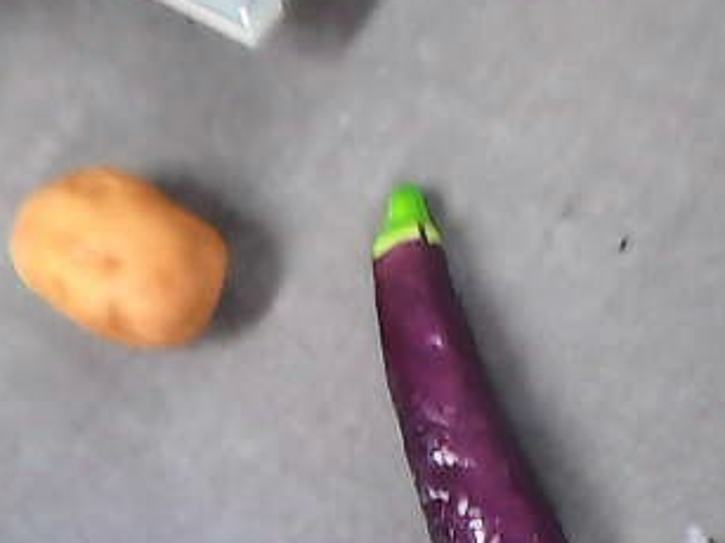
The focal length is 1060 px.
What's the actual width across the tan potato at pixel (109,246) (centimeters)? Approx. 5.9 centimeters.
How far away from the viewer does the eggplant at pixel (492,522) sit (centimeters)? Approx. 34.9 centimeters.
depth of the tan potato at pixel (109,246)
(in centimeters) Approx. 39.0 centimeters.
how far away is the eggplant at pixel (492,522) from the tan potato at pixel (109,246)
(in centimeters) Approx. 16.9 centimeters.
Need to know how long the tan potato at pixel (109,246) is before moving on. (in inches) Approx. 3.4 inches.
